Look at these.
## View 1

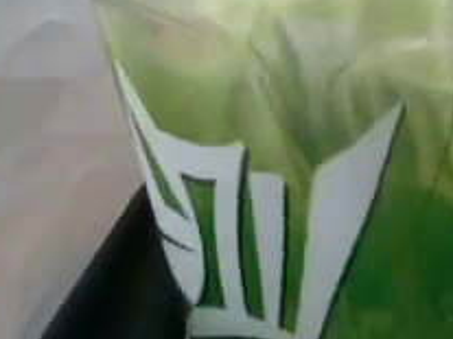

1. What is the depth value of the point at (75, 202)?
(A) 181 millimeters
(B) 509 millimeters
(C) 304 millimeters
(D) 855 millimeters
(A)
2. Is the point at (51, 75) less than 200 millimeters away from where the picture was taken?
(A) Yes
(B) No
(A)
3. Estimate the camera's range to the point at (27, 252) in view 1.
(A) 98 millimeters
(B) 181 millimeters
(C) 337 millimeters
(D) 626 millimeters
(B)
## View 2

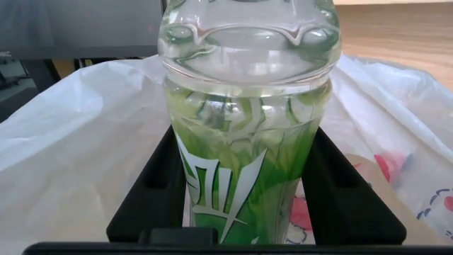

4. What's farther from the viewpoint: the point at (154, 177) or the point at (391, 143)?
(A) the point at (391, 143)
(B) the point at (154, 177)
(A)
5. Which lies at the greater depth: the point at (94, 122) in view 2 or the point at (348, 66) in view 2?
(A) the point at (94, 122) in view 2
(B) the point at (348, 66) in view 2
(B)
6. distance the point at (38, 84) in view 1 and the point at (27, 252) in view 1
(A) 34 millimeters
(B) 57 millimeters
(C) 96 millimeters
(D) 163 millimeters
(B)
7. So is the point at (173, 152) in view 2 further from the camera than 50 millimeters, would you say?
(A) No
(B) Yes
(B)
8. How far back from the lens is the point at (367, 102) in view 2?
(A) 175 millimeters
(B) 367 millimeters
(A)
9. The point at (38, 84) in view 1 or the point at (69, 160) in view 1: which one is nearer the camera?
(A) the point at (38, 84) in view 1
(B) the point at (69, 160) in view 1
(A)
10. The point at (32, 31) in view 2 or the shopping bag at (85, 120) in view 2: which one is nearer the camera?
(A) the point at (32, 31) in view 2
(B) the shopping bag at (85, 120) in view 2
(B)
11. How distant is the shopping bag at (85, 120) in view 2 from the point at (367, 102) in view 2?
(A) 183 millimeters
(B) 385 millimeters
(A)
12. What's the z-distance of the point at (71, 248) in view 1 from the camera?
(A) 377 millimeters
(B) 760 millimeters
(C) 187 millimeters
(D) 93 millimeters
(C)
